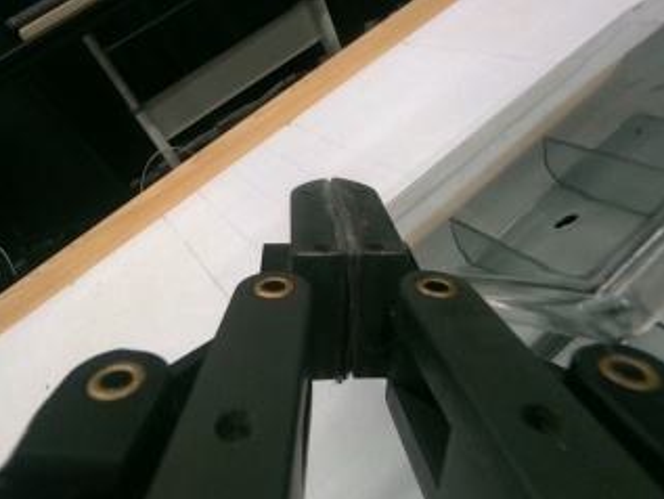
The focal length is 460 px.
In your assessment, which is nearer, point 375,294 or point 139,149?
point 375,294

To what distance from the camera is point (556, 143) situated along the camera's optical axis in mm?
206

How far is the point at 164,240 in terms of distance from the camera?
1.004 ft

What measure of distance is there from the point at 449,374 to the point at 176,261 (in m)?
0.251

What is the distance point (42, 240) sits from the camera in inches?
65.58

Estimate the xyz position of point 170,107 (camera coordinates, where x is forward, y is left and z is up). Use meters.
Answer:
(1.513, 0.548, 0.480)

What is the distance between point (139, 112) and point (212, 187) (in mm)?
1300

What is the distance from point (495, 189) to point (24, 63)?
36.99 inches

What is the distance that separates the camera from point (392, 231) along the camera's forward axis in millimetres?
102

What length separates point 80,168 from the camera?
1443 mm

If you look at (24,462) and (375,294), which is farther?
(375,294)

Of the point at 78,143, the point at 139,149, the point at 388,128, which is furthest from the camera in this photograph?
the point at 139,149

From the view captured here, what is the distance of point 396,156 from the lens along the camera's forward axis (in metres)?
0.279

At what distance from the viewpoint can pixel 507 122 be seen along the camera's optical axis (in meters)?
0.191

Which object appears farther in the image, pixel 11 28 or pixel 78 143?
pixel 78 143

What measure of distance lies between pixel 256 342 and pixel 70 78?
1.538 metres

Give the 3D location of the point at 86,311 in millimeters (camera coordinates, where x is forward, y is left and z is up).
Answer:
(281, 157, -39)

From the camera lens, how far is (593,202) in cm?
20.2

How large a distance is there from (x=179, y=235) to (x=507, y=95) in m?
0.228

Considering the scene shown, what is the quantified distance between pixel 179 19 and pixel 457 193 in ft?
4.991

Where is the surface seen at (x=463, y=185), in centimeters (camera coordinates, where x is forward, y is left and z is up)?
(18.9, -5.4, 2.6)

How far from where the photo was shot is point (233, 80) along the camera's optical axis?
1608 mm

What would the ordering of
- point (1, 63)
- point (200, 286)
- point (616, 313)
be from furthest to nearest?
point (1, 63) → point (200, 286) → point (616, 313)
